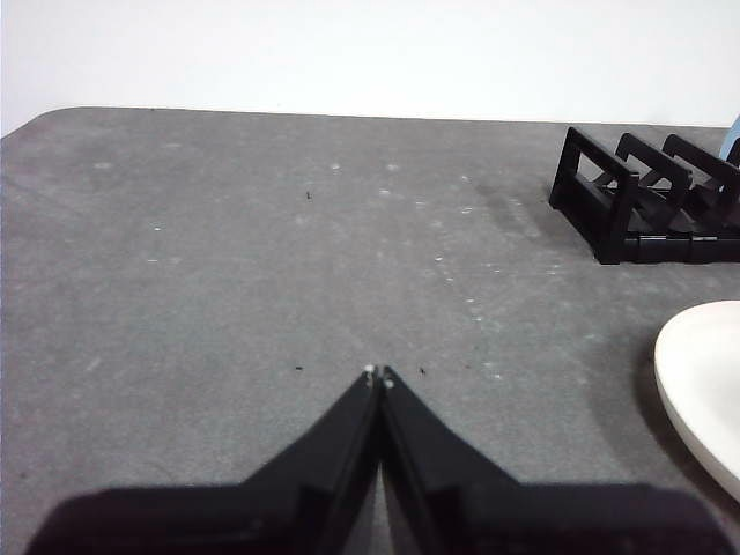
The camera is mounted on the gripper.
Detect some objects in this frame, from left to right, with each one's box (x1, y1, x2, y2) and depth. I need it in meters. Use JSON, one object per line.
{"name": "black dish rack", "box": [549, 127, 740, 264], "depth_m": 0.415}
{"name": "white plate", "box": [654, 301, 740, 501], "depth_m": 0.321}

